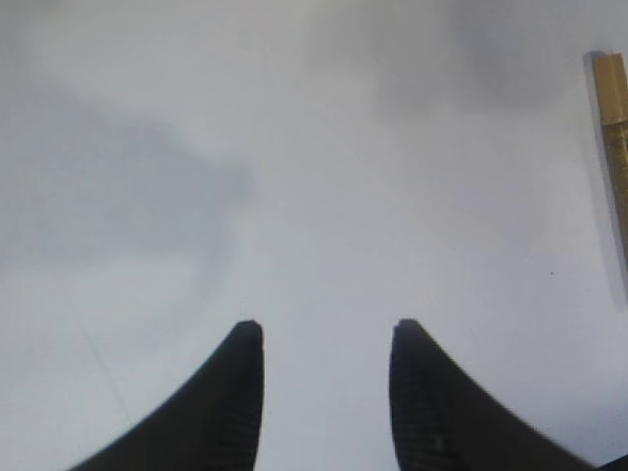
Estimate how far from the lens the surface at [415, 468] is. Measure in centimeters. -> 9.7 centimeters
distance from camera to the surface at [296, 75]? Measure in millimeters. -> 242 millimeters
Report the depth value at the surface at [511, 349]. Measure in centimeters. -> 26.8 centimeters
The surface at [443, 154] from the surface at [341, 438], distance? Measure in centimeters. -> 14.8 centimeters
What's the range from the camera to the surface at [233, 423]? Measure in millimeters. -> 88 millimeters
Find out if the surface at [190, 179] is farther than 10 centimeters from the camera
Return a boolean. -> true
